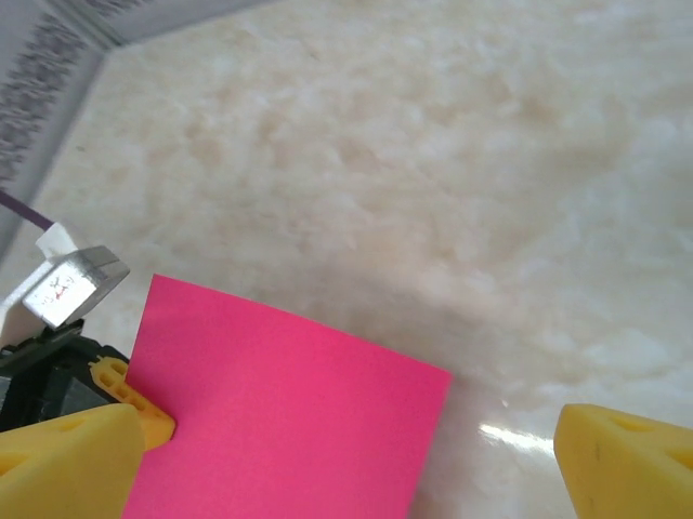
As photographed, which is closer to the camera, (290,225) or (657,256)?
(657,256)

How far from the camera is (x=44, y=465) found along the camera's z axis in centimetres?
6.6

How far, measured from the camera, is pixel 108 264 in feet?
0.76

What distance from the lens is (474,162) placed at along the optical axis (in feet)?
1.12

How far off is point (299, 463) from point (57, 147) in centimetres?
75.3

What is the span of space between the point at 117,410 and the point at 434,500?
0.24 m

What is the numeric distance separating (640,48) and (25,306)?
0.44m

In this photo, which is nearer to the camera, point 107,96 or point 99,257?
point 99,257

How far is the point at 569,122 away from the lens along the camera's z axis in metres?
0.32

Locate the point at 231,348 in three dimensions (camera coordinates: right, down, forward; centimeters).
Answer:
(-6.8, 5.0, 25.2)

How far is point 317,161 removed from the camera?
425 millimetres

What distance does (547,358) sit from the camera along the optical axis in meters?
0.27

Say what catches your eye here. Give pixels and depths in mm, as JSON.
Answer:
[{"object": "sheet", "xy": [292, 433], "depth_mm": 244}]

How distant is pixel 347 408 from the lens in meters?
0.24

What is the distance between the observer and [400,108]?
402mm

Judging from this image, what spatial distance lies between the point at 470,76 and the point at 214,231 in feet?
0.97

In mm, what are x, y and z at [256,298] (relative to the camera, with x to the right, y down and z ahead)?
(-84, 32, 394)

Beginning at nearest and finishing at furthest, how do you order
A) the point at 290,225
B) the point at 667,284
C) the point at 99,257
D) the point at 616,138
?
the point at 99,257, the point at 667,284, the point at 616,138, the point at 290,225
